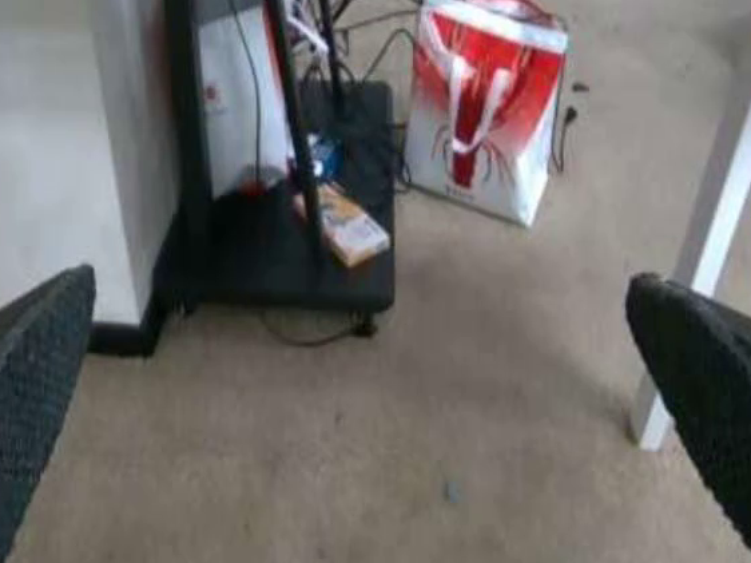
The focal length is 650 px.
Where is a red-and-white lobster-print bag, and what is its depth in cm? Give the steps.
Position in the image: (489, 54)
Opposite edges: (411, 94), (553, 115)
Size in pixels = sqrt((553 - 411)^2 + (115 - 94)^2) = 144 px
Real size: about 27.9 cm
Depth = focal length * real size / size in pixels = 650 * 27.9 / 144 = 125.9 cm
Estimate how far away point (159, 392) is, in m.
1.037
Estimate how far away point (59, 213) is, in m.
0.989
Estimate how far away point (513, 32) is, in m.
1.221
